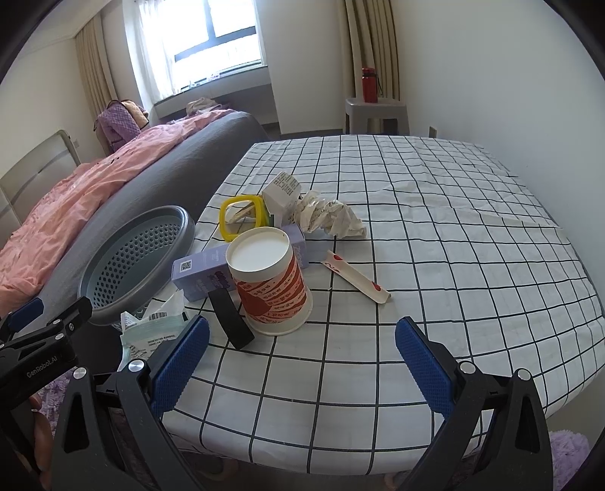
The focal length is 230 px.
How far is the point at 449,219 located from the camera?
29.1cm

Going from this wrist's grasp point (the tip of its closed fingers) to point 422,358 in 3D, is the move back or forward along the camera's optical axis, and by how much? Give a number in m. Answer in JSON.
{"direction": "back", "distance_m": 0.052}

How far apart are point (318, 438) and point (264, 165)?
0.494 metres

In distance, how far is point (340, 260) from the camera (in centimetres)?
24.6

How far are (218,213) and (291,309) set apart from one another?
0.252 metres

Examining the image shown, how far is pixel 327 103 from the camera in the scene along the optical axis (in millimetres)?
1706

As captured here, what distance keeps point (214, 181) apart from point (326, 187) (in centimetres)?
56.1

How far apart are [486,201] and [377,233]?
9.48 inches

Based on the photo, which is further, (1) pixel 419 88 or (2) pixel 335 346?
(1) pixel 419 88

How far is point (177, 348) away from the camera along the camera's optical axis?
7.9cm

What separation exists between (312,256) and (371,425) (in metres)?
0.195

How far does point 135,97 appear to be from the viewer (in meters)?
1.583

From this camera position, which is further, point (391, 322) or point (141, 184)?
point (141, 184)

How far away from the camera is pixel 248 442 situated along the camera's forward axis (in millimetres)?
135

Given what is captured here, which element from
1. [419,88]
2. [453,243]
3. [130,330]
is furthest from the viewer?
[419,88]

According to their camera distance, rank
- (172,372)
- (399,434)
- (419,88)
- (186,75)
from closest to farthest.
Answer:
(172,372)
(399,434)
(419,88)
(186,75)

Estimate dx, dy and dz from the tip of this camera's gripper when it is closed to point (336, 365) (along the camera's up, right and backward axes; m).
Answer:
(-0.059, 0.027, -0.051)

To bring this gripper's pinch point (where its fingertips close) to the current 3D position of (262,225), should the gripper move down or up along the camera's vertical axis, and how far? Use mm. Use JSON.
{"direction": "up", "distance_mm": 72}

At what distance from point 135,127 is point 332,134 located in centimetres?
174.2

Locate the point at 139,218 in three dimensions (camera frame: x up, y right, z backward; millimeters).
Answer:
(74, -348, -403)

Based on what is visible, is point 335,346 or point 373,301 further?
point 373,301

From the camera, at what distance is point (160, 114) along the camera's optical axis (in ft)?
6.412

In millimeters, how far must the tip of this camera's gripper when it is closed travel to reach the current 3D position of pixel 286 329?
88

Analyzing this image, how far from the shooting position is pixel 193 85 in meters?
1.972

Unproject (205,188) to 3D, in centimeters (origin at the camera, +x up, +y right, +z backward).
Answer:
(22.3, -33.7, -73.2)

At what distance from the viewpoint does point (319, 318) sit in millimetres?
218

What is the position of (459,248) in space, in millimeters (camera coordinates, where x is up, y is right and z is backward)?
(6, 202, -251)
